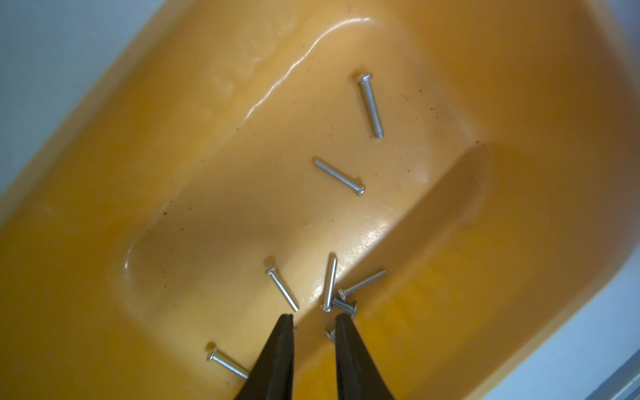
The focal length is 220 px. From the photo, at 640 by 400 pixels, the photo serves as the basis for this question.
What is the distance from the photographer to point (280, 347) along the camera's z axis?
0.074m

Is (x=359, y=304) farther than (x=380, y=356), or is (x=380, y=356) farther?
(x=359, y=304)

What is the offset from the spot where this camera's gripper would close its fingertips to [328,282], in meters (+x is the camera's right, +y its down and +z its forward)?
(0.007, 0.000, 0.048)

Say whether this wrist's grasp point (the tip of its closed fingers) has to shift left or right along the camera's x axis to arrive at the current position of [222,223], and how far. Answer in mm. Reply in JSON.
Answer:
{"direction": "left", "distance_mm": 56}

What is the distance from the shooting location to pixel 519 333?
0.087 meters

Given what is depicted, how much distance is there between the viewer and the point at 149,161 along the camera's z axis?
102mm

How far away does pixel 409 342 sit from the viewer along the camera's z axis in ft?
0.384

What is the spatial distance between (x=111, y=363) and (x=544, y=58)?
9.20 inches

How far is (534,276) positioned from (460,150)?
0.072m

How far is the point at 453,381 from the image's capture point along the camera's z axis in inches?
3.63

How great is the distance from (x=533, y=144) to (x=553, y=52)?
0.041 m

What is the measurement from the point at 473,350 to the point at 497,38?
123 mm

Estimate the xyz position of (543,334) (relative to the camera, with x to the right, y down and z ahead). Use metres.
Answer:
(0.086, 0.049, 0.084)

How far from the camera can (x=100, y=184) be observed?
0.088 metres

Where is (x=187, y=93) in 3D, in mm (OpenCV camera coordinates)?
(-51, -38, 88)

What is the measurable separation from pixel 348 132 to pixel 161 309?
15.4 centimetres

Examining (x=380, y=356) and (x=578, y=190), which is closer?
(x=578, y=190)

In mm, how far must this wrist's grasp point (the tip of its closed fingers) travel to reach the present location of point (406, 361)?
54

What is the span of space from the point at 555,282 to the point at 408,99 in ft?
0.340

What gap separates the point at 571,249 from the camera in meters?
0.092

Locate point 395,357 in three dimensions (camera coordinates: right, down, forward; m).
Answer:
(0.041, 0.078, 0.117)

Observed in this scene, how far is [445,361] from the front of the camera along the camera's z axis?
99 mm

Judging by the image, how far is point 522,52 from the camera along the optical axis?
0.090 m

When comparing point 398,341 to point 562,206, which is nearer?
point 562,206

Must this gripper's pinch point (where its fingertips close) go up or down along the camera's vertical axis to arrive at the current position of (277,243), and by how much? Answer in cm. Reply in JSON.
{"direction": "up", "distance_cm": 2.3}
